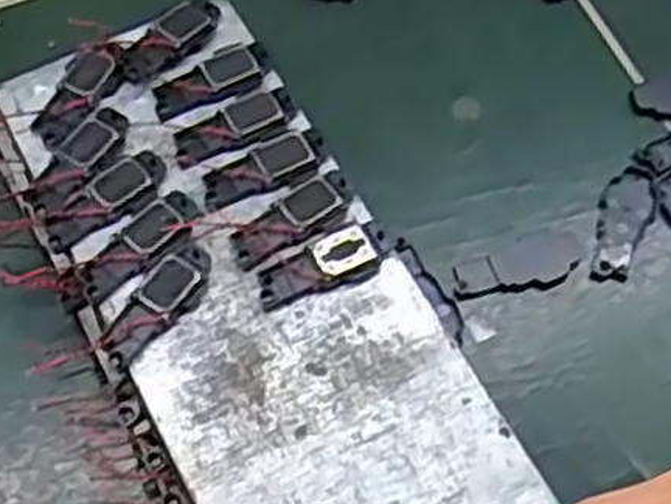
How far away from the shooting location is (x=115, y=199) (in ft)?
0.947

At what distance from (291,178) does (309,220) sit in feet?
0.054

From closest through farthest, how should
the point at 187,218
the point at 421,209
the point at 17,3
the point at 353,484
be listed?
the point at 353,484 < the point at 187,218 < the point at 421,209 < the point at 17,3

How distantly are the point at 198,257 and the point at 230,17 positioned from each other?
8.6 cm

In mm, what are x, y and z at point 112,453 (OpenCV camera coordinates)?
(-62, 56, 286)

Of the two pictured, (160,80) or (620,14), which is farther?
(620,14)

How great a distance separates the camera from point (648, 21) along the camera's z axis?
36.5 centimetres

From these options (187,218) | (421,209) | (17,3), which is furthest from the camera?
(17,3)

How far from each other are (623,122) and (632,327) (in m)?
0.073

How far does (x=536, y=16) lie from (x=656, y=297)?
0.111 m

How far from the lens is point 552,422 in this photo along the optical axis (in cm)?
29.5

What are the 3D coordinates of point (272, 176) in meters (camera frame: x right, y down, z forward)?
(-0.018, -0.022, 0.295)

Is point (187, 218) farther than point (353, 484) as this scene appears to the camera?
Yes

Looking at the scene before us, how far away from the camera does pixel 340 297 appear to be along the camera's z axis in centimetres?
28.1

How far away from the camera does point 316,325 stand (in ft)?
0.908

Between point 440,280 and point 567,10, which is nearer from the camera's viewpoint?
point 440,280

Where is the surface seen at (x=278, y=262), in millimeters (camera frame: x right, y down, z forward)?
(-16, 3, 283)

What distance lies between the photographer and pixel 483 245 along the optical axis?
320mm

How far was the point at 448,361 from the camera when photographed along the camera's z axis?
27.4 centimetres

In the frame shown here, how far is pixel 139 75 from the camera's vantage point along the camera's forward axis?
30.9cm

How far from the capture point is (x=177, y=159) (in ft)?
0.977

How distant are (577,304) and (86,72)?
0.163 metres

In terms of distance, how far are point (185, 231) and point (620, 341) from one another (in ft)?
0.428
